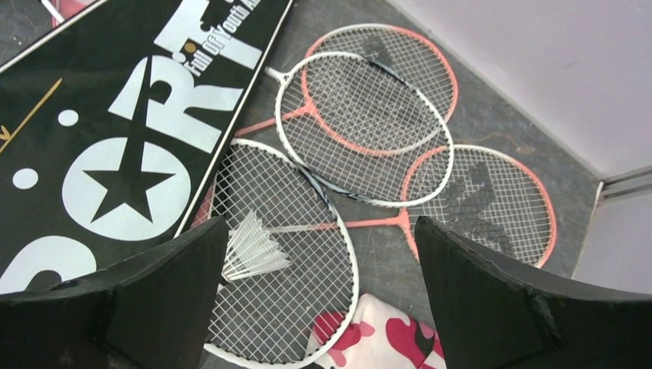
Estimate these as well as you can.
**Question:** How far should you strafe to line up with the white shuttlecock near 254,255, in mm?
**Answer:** 59 mm to the left

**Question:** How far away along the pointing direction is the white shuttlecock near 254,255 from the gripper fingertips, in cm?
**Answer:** 5.3 cm

